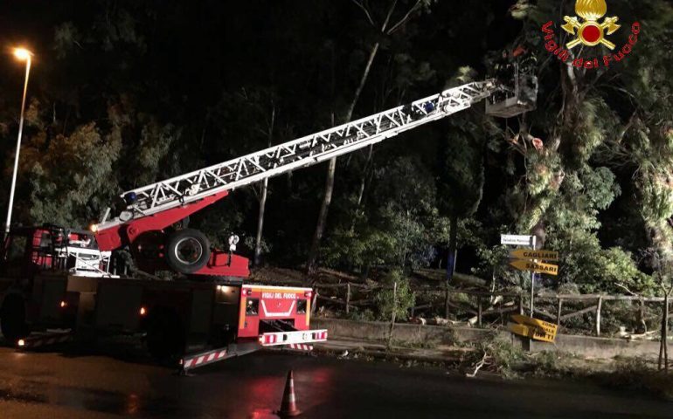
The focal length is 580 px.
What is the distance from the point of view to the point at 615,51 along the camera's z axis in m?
15.6

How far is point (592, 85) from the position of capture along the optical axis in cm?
1655

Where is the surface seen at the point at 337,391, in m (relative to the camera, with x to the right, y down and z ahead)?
(0.02, 2.76, 8.72)

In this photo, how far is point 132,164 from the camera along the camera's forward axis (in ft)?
72.4

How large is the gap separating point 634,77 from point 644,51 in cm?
67

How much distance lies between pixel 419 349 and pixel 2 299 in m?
9.39

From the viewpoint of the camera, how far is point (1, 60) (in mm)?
23531

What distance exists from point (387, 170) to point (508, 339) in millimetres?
12621

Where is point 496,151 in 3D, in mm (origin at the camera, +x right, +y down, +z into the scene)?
(5749, -2084, 20672)

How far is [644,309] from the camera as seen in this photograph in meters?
13.9

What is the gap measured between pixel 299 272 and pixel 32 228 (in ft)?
42.1

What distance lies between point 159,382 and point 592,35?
45.4 ft

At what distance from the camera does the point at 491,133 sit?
18547 mm

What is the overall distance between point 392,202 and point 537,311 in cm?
1092

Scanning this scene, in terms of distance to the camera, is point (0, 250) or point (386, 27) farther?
point (386, 27)

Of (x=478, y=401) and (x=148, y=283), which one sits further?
(x=148, y=283)

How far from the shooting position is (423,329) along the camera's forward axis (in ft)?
45.3

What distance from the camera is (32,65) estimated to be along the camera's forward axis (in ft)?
76.3

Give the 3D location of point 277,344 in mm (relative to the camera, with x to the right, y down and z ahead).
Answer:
(-1009, 2311, 9867)

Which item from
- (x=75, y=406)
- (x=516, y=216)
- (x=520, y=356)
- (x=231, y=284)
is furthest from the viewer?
(x=516, y=216)

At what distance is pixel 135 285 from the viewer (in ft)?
35.1

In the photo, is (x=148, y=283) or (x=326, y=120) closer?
(x=148, y=283)

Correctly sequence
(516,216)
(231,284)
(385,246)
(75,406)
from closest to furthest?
(75,406)
(231,284)
(516,216)
(385,246)
